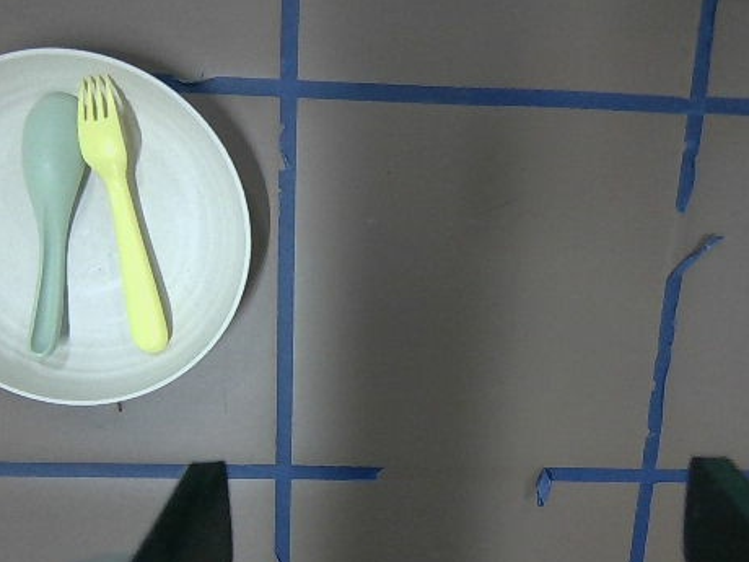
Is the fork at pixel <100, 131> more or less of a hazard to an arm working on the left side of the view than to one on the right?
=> More
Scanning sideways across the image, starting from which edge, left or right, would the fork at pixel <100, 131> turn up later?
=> Right
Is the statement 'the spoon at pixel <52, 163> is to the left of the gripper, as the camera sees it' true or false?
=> True
